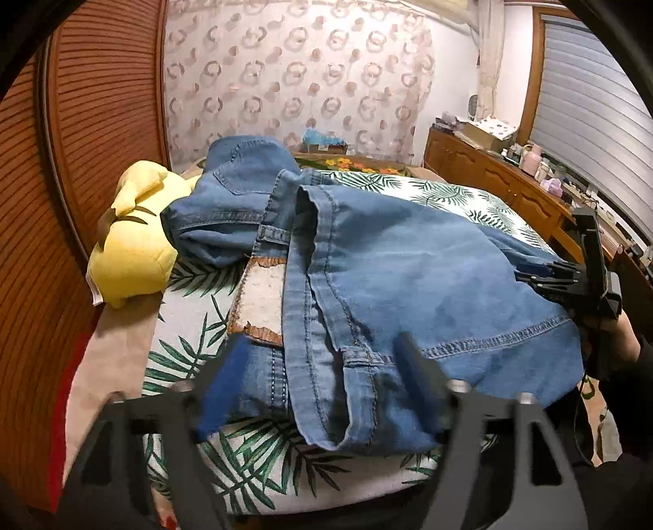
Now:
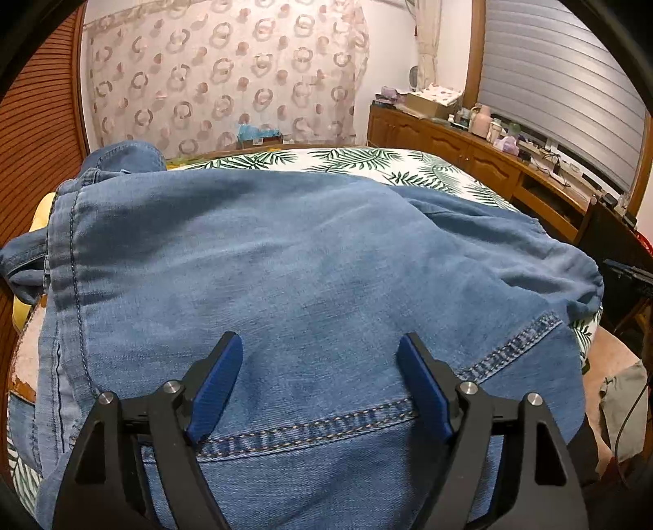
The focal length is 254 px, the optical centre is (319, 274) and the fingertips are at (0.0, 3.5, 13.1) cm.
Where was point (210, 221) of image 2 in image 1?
[394, 232]
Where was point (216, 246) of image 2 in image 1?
[397, 249]
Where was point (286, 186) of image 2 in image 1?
[426, 217]
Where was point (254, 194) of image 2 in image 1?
[411, 219]
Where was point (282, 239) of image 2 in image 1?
[429, 252]
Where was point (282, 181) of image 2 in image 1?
[423, 213]
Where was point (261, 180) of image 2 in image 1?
[414, 210]
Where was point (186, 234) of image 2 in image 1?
[382, 238]
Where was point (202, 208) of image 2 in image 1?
[390, 223]
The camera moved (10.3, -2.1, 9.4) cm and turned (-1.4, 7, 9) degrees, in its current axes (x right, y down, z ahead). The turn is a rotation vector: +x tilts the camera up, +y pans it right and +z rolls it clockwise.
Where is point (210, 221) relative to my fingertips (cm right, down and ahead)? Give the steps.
In image 1: (394, 232)
Lens distortion: too large to triangulate
Estimated depth ≈ 14.6 cm
Right of the camera ≈ -6.8 cm
Down from the camera ≈ -3.3 cm
From the fingertips = (right, down, depth) - fingertips = (-6.8, -3.3, 14.6) - (0.0, 3.5, 13.1) = (-6.8, -6.8, 1.5) cm
Between the fingers? no
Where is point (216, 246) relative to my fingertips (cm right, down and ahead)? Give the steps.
In image 1: (397, 249)
Lens distortion: too large to triangulate
Estimated depth ≈ 13.7 cm
Right of the camera ≈ -5.9 cm
Down from the camera ≈ -1.6 cm
From the fingertips = (right, down, depth) - fingertips = (-5.9, -1.6, 13.7) - (0.0, 3.5, 13.1) = (-5.9, -5.1, 0.6) cm
Between the fingers? no
